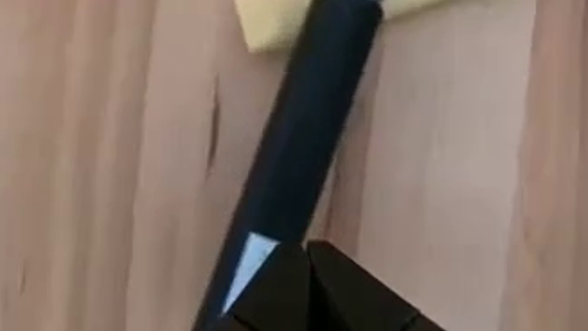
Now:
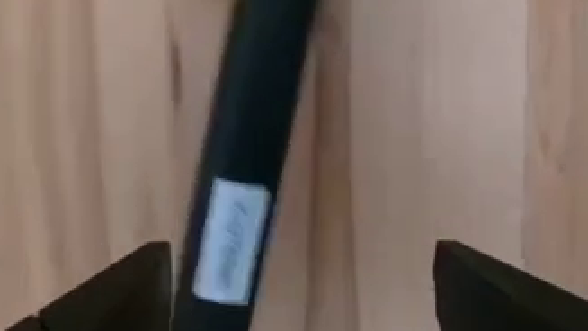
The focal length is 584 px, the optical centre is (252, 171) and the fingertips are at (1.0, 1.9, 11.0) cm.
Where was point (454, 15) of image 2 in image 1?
[463, 113]
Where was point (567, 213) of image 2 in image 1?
[541, 297]
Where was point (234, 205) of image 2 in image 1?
[262, 255]
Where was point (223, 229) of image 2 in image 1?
[250, 276]
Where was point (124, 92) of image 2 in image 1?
[167, 141]
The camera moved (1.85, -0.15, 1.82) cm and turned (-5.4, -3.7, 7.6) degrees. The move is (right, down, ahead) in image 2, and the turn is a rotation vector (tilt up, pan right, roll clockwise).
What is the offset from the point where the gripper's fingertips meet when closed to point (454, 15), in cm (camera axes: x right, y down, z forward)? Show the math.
Same point in image 1: (463, 113)
Lens distortion: small
Corrected for the turn = (463, 113) rotated by (5.4, 3.7, -7.6) degrees = (497, 23)
Parallax in x = 497 - 454 = 43 px
Pixels from centre = 497 - 252 = 245 px
Depth = (focal length * move right - pixels from centre * move ahead) / parallax = (584 * 1.85 - 245 * 1.82) / 43 = (1080.4 - 445.9) / 43 = 634.5 / 43 = 14.8 cm
Right of the camera = (x - centre x) * depth / focal length = (454 - 252) * 14.8 / 584 = 5.1 cm
Down from the camera = (y - centre y) * depth / focal length = (15 - 171) * 14.8 / 584 = -4.0 cm
From the fingertips = (right, down, depth) - fingertips = (5.1, -4.0, 14.8) - (1.0, 1.9, 11.0) = (4.1, -5.9, 3.8) cm
Would closing now pinch that exact spot? no
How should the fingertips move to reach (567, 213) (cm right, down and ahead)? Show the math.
Same point in image 1: (541, 297)
Lens distortion: small
Corrected for the turn = (541, 297) rotated by (5.4, 3.7, -7.6) degrees = (596, 201)
Parallax in x = 596 - 567 = 29 px
Pixels from centre = 596 - 252 = 344 px
Depth = (focal length * move right - pixels from centre * move ahead) / parallax = (584 * 1.85 - 344 * 1.82) / 29 = (1080.4 - 626.08) / 29 = 454.32 / 29 = 15.7 cm
Right of the camera = (x - centre x) * depth / focal length = (567 - 252) * 15.7 / 584 = 8.5 cm
Down from the camera = (y - centre y) * depth / focal length = (213 - 171) * 15.7 / 584 = 1.1 cm
From the fingertips = (right, down, depth) - fingertips = (8.5, 1.1, 15.7) - (1.0, 1.9, 11.0) = (7.5, -0.8, 4.7) cm
Would closing now pinch that exact spot? no
